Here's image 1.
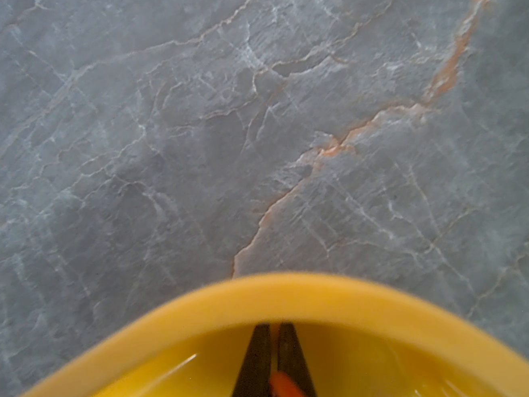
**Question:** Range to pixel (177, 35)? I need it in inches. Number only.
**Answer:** 5

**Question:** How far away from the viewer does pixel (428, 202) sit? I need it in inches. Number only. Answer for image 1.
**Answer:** 4

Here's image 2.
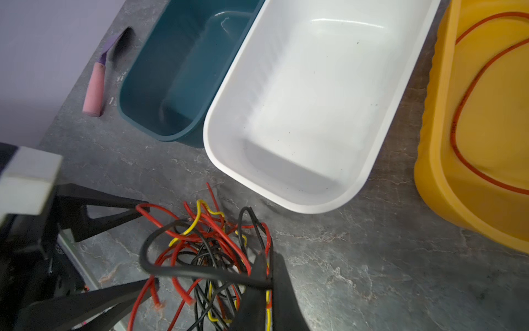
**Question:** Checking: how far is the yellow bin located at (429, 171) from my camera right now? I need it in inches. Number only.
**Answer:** 5

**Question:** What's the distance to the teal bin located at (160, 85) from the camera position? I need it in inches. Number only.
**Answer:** 12

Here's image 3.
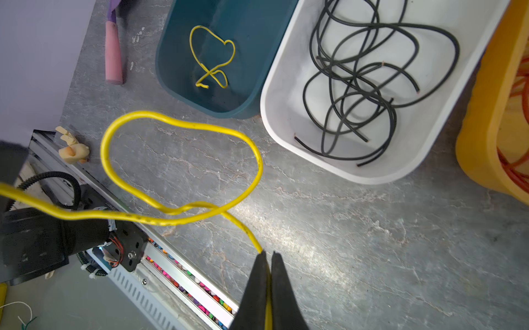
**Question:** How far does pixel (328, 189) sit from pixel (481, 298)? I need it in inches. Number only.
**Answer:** 7

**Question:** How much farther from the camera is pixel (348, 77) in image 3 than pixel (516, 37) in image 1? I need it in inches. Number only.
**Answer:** 5

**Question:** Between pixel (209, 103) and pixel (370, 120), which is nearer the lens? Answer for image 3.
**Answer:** pixel (370, 120)

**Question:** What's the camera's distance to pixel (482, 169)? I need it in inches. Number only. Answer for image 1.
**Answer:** 4

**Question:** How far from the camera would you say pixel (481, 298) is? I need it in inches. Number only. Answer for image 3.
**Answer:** 8

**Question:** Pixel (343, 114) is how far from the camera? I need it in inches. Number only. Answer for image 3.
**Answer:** 9

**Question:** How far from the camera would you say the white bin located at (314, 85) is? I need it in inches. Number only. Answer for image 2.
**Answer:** 9

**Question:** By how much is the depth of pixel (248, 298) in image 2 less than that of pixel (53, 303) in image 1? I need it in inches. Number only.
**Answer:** 2

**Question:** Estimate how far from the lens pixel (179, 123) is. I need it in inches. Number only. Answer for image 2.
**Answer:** 12

